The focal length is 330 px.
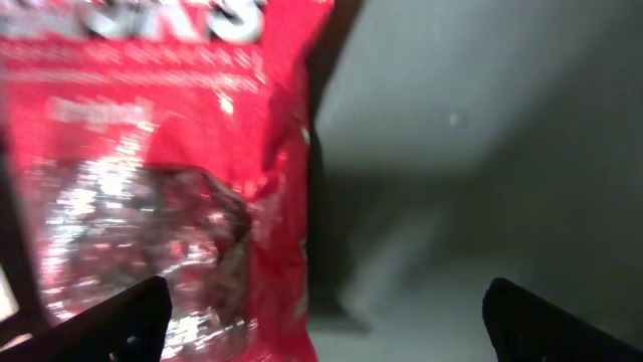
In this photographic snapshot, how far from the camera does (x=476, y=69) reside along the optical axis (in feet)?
0.338

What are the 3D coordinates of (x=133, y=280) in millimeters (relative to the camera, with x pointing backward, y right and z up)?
(-100, -59, -30)

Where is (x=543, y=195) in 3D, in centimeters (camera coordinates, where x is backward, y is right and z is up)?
(-11.1, 7.5, -0.5)

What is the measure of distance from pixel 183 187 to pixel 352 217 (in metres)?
0.058

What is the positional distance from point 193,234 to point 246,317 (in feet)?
0.103

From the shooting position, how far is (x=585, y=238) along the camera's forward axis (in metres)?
0.113

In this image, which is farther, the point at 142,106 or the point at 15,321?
the point at 15,321

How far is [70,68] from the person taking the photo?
97mm

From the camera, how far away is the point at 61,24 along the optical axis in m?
0.095

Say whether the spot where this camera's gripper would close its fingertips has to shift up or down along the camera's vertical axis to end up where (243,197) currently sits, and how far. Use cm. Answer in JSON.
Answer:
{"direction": "up", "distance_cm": 2.9}

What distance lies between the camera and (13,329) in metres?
0.128

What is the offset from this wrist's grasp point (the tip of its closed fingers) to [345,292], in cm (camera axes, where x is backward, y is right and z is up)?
(-3.3, 0.9, -1.0)

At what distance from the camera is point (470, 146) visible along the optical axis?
0.109 m

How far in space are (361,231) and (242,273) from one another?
0.045 metres

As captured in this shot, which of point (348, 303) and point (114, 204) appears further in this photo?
point (348, 303)

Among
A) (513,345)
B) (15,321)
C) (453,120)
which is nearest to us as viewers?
(513,345)

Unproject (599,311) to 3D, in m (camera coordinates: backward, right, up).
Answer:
(-0.120, 0.102, -0.048)

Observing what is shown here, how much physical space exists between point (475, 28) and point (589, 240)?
3.28 inches

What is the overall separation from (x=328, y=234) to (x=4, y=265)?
0.127 m

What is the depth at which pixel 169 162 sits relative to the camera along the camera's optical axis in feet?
0.324

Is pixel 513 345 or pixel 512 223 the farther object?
pixel 512 223

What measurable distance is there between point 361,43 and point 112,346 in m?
0.105

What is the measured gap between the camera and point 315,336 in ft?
0.440

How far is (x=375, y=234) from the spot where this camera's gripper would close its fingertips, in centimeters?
3.5

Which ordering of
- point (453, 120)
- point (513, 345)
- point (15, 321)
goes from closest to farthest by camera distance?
point (513, 345) < point (453, 120) < point (15, 321)

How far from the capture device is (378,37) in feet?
0.339

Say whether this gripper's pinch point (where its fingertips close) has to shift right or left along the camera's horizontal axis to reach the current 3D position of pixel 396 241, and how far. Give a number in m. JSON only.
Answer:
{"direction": "right", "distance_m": 0.027}
